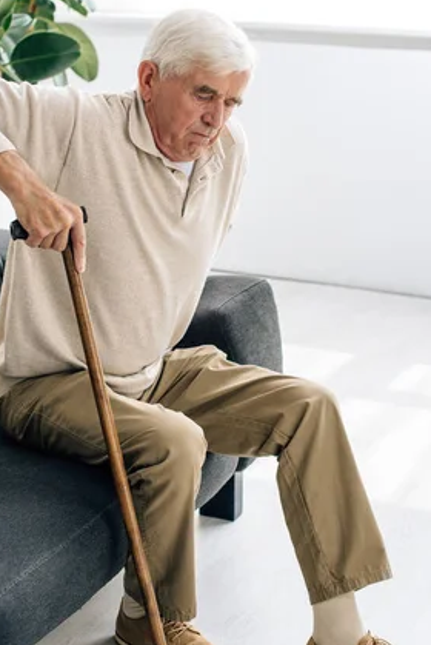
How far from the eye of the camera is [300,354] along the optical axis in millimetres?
3959

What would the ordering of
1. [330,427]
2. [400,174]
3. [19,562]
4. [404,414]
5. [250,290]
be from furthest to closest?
[400,174] > [404,414] > [250,290] > [330,427] > [19,562]

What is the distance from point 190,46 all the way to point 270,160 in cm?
278

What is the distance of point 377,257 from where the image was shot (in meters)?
4.75

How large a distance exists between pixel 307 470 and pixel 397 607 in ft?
1.56

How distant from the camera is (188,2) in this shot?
484 cm

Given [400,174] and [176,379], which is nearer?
[176,379]

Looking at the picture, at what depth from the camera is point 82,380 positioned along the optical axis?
2.13 metres

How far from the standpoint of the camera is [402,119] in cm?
456

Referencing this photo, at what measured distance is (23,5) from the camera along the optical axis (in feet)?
12.5

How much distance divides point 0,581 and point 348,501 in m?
0.63

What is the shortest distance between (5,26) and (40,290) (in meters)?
1.56

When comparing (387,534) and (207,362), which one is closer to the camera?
(207,362)

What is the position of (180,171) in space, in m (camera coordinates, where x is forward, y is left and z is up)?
(2.20, 0.06, 0.27)

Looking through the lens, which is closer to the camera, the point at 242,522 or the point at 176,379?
the point at 176,379

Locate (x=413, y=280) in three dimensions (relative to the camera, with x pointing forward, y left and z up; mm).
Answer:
(4707, -753, 158)

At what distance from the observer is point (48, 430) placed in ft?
6.96

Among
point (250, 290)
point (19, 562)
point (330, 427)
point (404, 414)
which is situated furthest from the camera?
point (404, 414)

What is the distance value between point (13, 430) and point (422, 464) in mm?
1322

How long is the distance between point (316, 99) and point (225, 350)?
2402 millimetres

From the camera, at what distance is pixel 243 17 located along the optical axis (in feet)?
15.5

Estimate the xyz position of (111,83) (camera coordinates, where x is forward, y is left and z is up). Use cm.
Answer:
(503, 42, 97)

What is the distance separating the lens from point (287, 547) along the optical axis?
2677 mm
